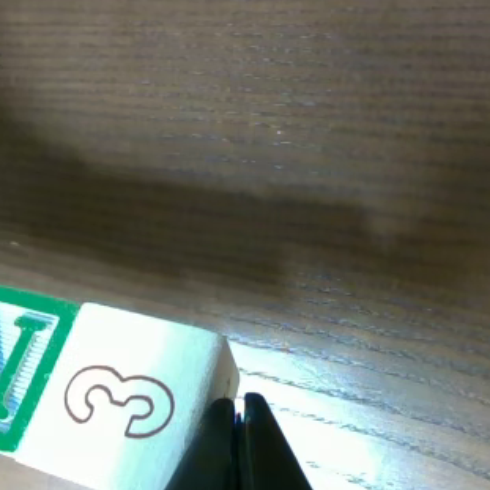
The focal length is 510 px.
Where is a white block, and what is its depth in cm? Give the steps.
Location: (144, 369)
Opposite edges: (96, 488), (170, 321)
Span in pixels = √((170 − 96)² + (488 − 321)²) = 183 px
Actual span ≈ 3.0 cm
Distance from the camera = focal length × actual span ÷ span in pixels = 510 × 3.0 ÷ 183 = 8.4 cm
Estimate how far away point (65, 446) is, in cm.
8.6
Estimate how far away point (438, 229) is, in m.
0.137
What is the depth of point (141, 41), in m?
0.161
